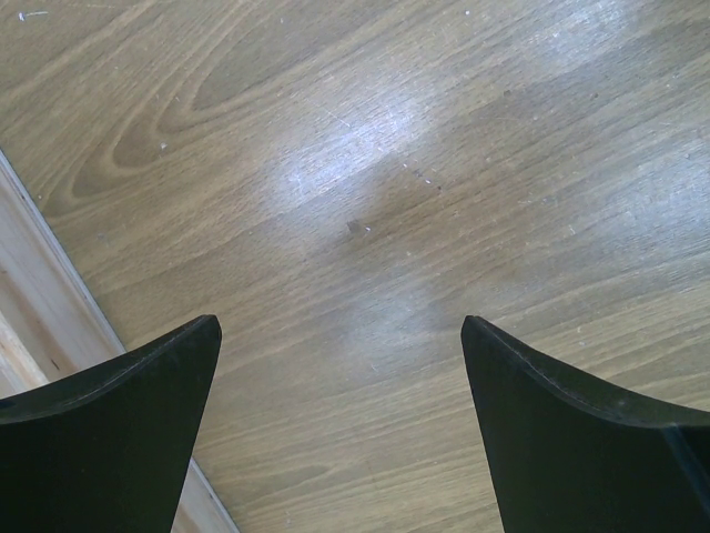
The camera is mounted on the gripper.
> Relative to the camera, is the spot at pixel (27, 252) nearer than the spot at pixel (543, 451)?
A: No
B: Yes
A
> The spot at pixel (166, 329): more than 130 mm from the lens or not?
A: Yes
B: No
A
> how far between the spot at pixel (365, 244) and the spot at pixel (394, 293)
A: 29 mm
B: 112 mm
C: 57 mm
D: 220 mm
A
> Work out how far the spot at pixel (361, 213) is from the camera's viewpoint.
A: 85 mm
B: 210 mm
C: 134 mm
B
> Guess how far the spot at pixel (394, 293) is from the lens.
A: 219 mm
B: 423 mm
C: 114 mm
A
> Distance of the spot at pixel (361, 213) relative to the spot at pixel (27, 252)?
A: 186 mm
B: 106 mm
C: 34 mm
D: 60 mm
A
> So how far is the spot at pixel (166, 329) from the spot at pixel (206, 30)?
A: 100 mm
B: 37 mm
C: 163 mm
D: 61 mm
C
